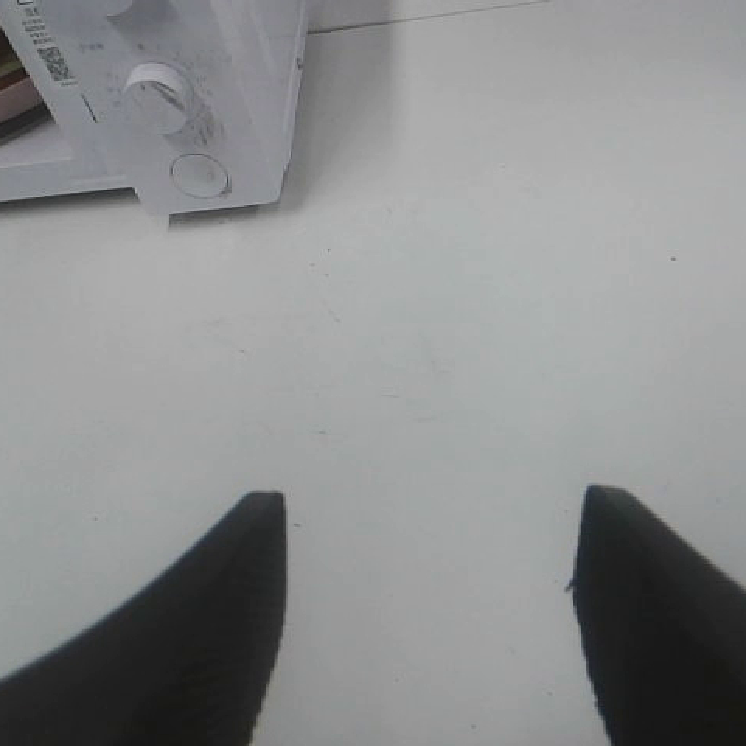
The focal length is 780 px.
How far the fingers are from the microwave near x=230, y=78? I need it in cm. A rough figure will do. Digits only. 40
